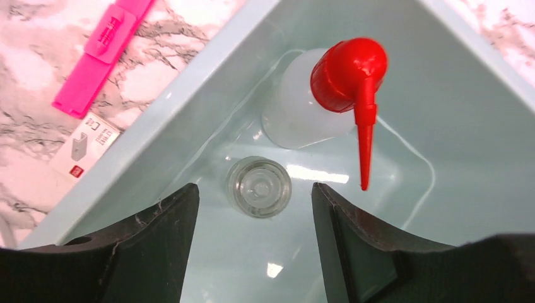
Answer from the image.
If a depth image from this camera shows near things brighter, would the red-bulbed dropper bottle near (x=340, y=76) appear brighter than the pink marker near (x=104, y=50)?

yes

If the pink marker near (x=104, y=50) tows the red-bulbed dropper bottle near (x=340, y=76) behind it, which way is the pair heading in the image, right or left?

left

Would denying that the pink marker near (x=104, y=50) is to the left of the red-bulbed dropper bottle near (x=340, y=76) be a mistake?

yes

